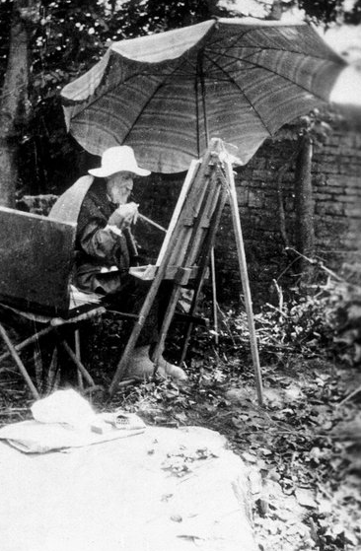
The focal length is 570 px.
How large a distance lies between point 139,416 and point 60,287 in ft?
3.41

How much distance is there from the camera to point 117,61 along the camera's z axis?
382cm

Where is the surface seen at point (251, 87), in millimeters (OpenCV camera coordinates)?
(599, -1599, 4873)

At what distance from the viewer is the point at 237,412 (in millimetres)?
4021

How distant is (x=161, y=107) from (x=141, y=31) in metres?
0.93

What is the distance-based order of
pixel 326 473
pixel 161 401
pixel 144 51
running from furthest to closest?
pixel 161 401 → pixel 144 51 → pixel 326 473

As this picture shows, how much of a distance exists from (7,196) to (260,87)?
96.0 inches

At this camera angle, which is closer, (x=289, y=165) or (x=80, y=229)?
(x=80, y=229)

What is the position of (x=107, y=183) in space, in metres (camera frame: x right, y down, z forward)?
(-0.58, -0.72, 4.51)

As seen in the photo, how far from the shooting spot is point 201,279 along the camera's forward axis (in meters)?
4.63

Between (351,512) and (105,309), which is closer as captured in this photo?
(351,512)

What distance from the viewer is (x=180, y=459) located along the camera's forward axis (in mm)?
3098

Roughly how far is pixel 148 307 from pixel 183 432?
895mm

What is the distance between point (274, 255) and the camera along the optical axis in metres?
6.75

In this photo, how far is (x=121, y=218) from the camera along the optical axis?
13.8ft

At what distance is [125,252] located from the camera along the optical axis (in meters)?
4.60

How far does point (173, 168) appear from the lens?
5437 millimetres

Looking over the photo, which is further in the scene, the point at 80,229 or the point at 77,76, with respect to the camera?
the point at 77,76

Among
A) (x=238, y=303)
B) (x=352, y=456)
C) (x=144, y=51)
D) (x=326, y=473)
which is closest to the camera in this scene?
(x=352, y=456)

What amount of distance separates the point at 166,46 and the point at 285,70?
4.71 ft

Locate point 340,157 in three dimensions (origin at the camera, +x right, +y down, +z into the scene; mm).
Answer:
(1793, -1324, 6421)

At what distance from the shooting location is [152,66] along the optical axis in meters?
4.61

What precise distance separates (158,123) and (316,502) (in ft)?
11.6
